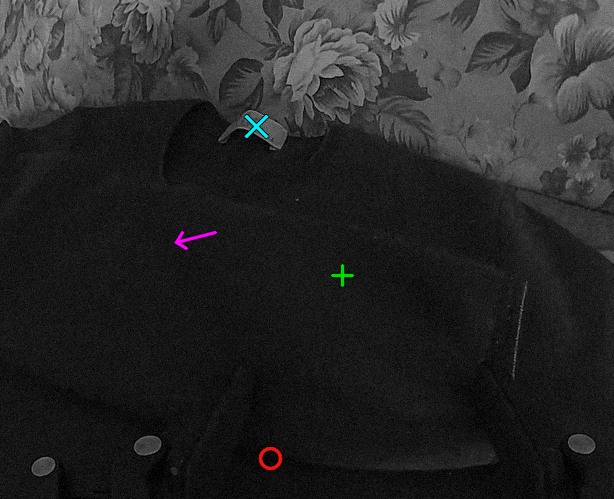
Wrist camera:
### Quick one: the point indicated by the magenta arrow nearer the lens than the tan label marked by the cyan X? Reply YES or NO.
YES

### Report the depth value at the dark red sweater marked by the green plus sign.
13.8 centimetres

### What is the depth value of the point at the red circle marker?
10.3 centimetres

